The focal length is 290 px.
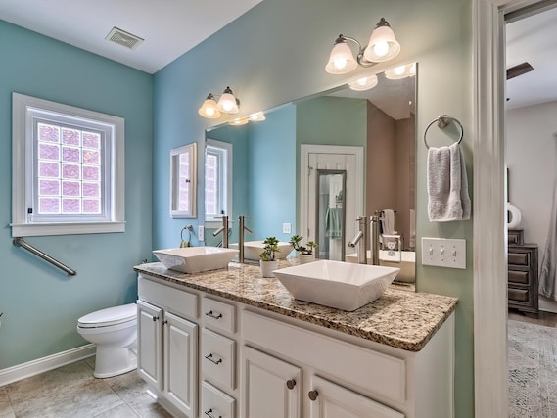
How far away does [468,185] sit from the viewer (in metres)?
1.19

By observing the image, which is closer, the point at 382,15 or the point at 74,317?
the point at 382,15

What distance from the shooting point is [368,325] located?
3.04ft

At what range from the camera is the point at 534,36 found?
218 cm

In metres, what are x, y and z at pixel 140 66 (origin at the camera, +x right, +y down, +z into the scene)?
(-1.33, -1.38, 2.85)

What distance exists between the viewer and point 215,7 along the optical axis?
2056 millimetres

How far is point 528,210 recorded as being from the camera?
3.75 metres

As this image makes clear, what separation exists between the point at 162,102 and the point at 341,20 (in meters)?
1.99

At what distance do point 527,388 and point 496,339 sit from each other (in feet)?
5.17

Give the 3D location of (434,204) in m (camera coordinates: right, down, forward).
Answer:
(0.66, -0.02, 1.23)

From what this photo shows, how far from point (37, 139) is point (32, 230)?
73 cm

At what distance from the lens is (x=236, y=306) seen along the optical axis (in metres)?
1.34

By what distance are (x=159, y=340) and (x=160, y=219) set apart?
1399 millimetres

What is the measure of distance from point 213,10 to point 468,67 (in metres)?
1.73

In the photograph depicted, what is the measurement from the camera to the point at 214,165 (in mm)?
2382

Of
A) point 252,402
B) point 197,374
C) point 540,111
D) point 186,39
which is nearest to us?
point 252,402

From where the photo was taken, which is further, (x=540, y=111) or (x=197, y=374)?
(x=540, y=111)

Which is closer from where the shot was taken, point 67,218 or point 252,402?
point 252,402

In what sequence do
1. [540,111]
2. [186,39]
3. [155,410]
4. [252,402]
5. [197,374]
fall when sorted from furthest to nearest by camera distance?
[540,111]
[186,39]
[155,410]
[197,374]
[252,402]

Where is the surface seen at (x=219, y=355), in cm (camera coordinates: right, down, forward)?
(-28, 70, 141)

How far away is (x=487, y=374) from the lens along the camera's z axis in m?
1.12

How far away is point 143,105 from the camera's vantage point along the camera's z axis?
9.75 feet

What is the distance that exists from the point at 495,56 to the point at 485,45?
6 cm
